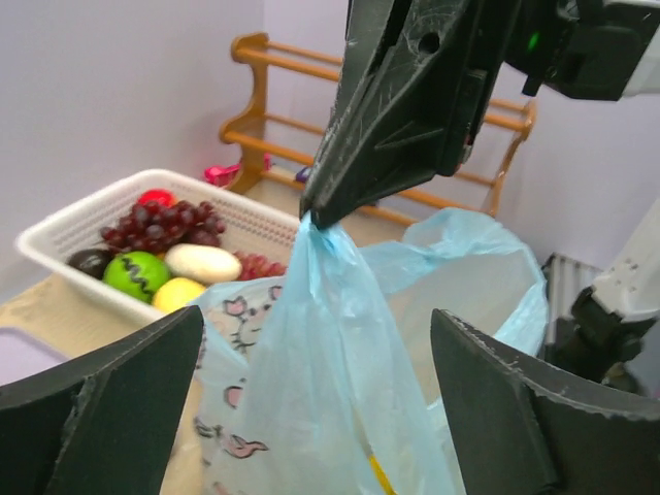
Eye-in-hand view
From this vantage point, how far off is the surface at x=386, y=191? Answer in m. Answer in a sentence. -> The distance between the lens and the surface at x=386, y=191 is 0.183 meters.
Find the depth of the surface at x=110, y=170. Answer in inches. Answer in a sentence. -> The distance between the lens and the surface at x=110, y=170 is 25.5 inches.
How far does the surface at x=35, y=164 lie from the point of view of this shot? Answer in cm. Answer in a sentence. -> From the lens, the surface at x=35, y=164 is about 53.9 centimeters away.
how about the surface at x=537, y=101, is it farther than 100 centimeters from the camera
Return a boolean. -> False
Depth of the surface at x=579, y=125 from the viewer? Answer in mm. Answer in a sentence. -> In camera coordinates, the surface at x=579, y=125 has a depth of 694 millimeters.
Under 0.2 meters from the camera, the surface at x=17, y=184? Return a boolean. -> False
